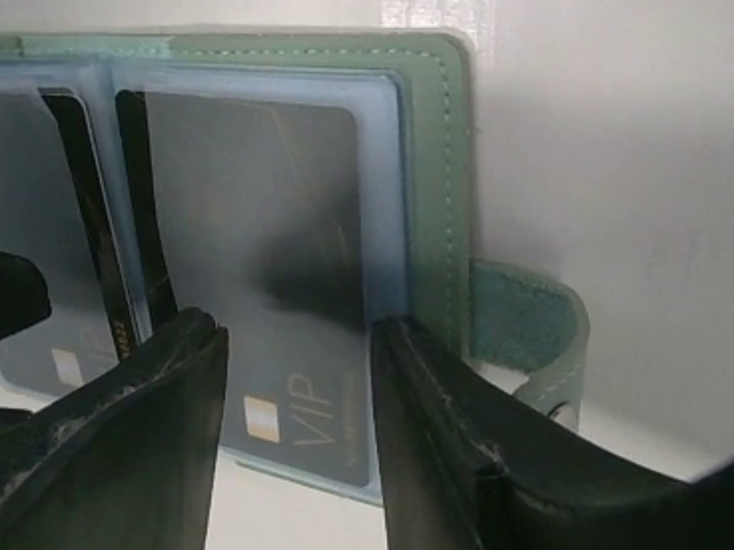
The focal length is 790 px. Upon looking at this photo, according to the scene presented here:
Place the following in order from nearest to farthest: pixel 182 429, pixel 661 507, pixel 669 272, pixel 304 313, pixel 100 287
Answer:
pixel 661 507 < pixel 182 429 < pixel 669 272 < pixel 304 313 < pixel 100 287

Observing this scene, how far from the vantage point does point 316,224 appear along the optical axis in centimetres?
15.1

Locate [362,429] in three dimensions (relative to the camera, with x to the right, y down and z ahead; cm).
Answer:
(-0.1, 3.3, 17.0)

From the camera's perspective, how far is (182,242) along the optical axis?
165 mm

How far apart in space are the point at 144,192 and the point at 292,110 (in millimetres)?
41

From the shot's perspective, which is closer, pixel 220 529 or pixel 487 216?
pixel 487 216

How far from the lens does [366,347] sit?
6.27 inches

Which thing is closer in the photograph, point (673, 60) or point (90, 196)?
point (673, 60)

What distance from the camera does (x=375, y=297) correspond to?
153 mm

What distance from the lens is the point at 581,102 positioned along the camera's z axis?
12.4 cm

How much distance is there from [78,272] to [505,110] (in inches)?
4.34

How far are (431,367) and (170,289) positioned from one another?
83 mm

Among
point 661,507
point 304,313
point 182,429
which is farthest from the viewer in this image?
point 304,313

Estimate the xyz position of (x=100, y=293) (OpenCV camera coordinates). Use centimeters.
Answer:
(-6.4, 0.5, 18.4)

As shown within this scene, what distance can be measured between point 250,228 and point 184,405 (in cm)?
5.9

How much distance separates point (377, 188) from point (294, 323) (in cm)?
3.7

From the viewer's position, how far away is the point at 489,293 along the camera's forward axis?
0.478 feet

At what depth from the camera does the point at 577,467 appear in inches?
2.98

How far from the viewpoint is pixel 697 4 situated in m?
0.11

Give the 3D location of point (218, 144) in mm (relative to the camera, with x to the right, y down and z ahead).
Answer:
(-29, -26, 152)

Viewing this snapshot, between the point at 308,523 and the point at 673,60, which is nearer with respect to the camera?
the point at 673,60

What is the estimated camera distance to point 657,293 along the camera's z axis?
0.440 feet
